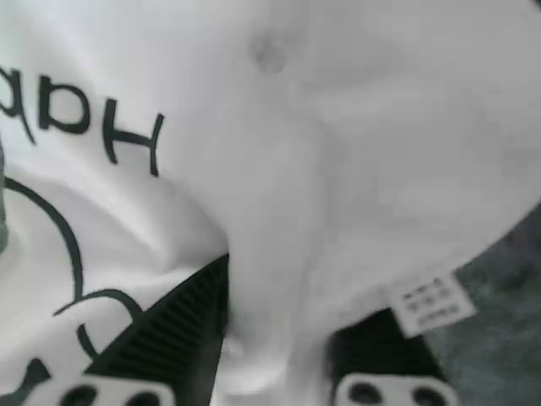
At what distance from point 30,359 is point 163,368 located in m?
0.103

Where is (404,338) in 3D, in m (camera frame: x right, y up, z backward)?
(0.038, -0.040, -0.114)

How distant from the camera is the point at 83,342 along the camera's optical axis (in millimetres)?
166

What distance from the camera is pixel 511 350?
127 mm

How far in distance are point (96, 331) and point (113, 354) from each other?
0.239 feet

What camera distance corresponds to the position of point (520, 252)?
0.381 feet

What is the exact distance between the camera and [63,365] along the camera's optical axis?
0.166m

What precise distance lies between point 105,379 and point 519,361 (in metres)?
0.128

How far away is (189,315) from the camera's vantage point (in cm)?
12.3

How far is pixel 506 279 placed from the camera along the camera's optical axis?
0.119 meters

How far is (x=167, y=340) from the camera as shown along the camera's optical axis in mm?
112

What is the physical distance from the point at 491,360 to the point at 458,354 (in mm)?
11

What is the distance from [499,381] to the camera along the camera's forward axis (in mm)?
131

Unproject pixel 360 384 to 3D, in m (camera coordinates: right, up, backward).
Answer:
(0.019, -0.043, -0.090)

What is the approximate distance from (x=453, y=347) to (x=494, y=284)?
0.027m

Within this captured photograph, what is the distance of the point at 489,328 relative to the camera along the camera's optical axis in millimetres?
125

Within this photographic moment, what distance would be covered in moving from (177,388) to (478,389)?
0.338 ft

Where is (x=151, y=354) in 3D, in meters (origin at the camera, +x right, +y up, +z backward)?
(-0.035, -0.042, -0.106)
